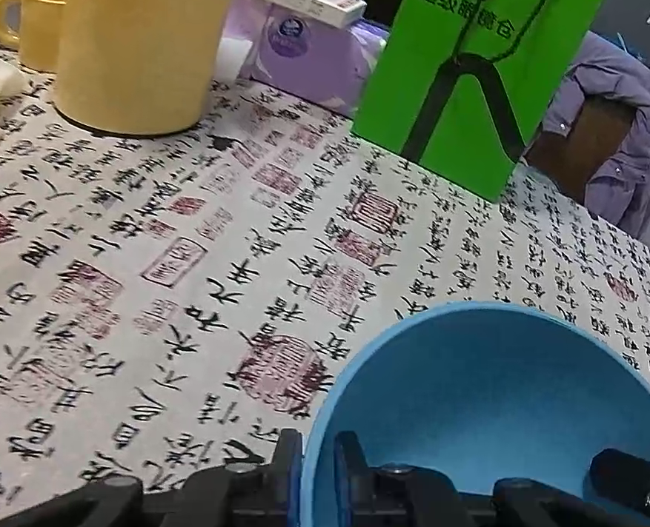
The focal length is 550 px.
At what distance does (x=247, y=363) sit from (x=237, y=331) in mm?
23

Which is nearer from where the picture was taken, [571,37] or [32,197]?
[32,197]

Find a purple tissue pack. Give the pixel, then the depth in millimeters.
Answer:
[308, 52], 582 millimeters

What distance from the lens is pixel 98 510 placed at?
0.263 feet

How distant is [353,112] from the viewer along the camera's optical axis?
60.9 centimetres

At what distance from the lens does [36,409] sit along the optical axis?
0.235 m

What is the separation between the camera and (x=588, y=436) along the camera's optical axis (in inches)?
7.62

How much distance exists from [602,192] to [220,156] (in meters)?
0.992

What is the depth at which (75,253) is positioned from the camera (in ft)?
1.056

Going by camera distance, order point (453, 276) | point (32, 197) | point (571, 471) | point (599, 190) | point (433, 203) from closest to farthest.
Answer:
1. point (571, 471)
2. point (32, 197)
3. point (453, 276)
4. point (433, 203)
5. point (599, 190)

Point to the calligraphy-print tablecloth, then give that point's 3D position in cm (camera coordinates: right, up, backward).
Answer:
[64, 274], at (-15.6, -0.4, -30.7)

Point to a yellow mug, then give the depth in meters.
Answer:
(34, 22), 0.469 meters

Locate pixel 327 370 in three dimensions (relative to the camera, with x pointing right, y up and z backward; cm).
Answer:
(0.1, -6.2, -31.8)

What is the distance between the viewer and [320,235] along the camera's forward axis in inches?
16.59

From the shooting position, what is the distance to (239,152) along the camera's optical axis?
46.6 centimetres

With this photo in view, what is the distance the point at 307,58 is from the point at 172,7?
0.739 ft

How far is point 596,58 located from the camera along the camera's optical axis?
1084mm

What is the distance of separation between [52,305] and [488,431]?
0.772ft

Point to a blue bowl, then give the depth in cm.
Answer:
(486, 400), 19.9 cm

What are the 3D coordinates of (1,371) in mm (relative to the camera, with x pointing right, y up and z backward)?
(-164, -52, -243)

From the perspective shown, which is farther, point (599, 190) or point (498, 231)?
point (599, 190)
